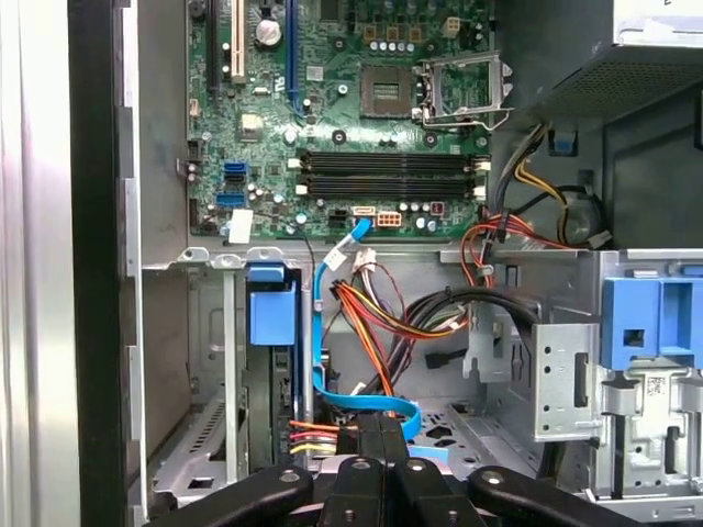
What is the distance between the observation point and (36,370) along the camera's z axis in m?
0.362

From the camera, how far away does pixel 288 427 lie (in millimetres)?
216

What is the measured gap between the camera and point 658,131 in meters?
0.320

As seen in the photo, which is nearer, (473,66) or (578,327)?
(578,327)

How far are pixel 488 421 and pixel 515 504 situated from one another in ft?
0.918

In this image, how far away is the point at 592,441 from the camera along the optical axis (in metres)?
0.229

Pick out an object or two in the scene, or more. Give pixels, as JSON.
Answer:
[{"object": "blue flat cable", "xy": [317, 345]}]

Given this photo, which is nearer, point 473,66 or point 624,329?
point 624,329

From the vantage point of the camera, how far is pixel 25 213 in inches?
14.03

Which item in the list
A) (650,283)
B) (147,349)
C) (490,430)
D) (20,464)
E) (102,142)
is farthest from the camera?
(20,464)

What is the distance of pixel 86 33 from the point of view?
0.612 ft

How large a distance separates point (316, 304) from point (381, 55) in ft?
0.700

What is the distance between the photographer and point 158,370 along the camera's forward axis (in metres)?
0.286

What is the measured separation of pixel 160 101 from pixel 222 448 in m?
0.234

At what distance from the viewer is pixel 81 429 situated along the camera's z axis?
7.60 inches

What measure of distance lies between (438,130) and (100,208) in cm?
26.6

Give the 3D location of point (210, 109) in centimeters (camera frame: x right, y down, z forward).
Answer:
(-11.3, -12.8, 34.5)

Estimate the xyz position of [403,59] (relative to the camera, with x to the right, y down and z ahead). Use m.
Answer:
(0.043, -0.173, 0.356)
